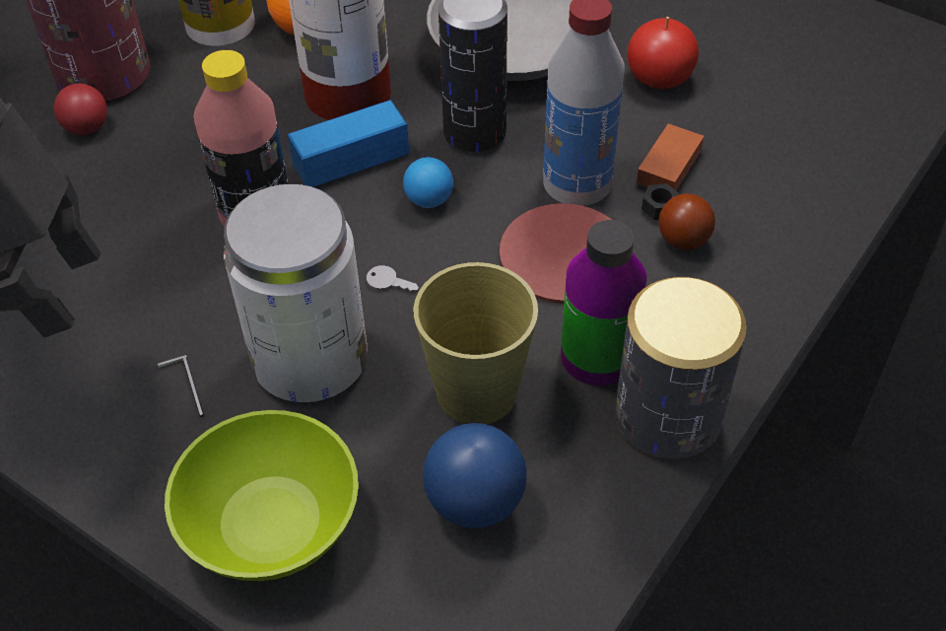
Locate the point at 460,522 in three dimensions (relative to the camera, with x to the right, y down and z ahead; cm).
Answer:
(-0.8, 12.9, 76.2)

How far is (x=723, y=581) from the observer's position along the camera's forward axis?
59.85 inches

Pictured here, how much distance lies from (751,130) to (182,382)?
51.3cm

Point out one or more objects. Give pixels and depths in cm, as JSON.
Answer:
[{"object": "ball", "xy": [80, 108], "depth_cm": 100.4}, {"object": "jar", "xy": [297, 291], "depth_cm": 76.1}]

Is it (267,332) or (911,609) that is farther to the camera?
(911,609)

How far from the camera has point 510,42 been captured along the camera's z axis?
43.32 inches

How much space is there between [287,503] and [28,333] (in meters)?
0.254

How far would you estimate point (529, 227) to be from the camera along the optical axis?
95.6 centimetres

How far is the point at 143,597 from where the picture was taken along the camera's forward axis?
1.516 meters

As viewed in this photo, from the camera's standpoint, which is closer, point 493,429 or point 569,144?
point 493,429

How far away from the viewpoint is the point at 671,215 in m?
0.918

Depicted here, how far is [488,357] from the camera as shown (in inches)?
30.11

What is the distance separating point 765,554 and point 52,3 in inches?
41.86

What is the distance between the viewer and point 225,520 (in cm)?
79.4

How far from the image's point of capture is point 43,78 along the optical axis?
108.4 centimetres

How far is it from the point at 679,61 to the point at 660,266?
0.201m

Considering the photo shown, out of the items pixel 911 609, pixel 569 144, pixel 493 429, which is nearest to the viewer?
pixel 493 429

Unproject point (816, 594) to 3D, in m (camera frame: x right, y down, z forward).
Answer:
(0.426, 0.345, 1.508)
